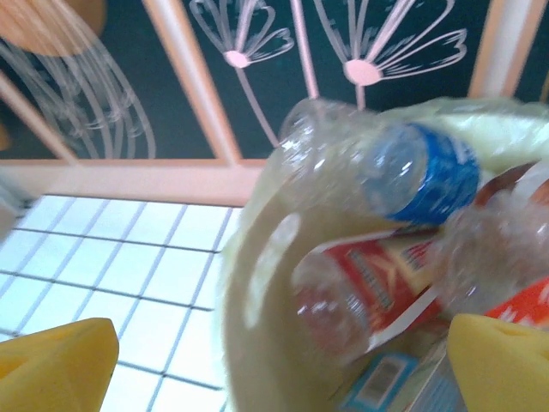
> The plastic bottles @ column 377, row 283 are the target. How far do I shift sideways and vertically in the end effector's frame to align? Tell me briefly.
Go 5.5 cm right and 4.9 cm down.
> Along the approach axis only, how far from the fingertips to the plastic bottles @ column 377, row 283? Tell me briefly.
Approx. 8.3 cm.
